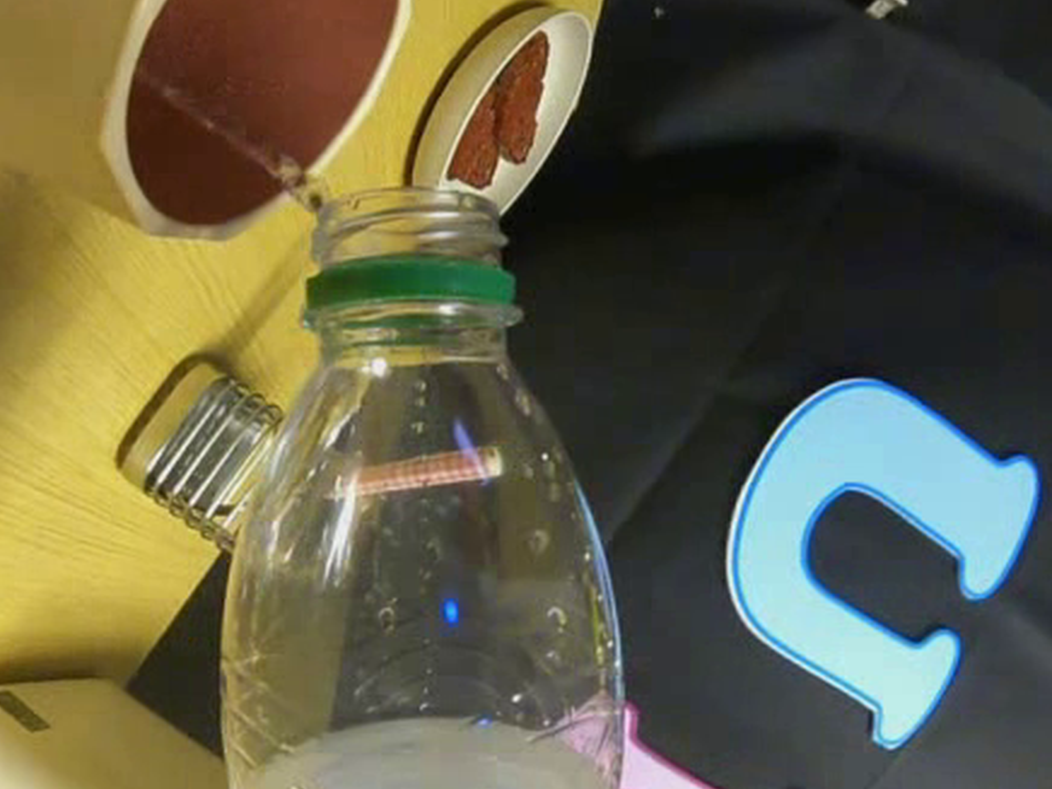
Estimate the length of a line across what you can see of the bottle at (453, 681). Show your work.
True size ≈ 5.6 cm
Opposite edges: (223, 681), (618, 681)
Size in pixels = 618 − 223 = 395 px
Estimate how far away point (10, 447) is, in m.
0.297
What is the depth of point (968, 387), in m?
0.662
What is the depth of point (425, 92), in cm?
42.7
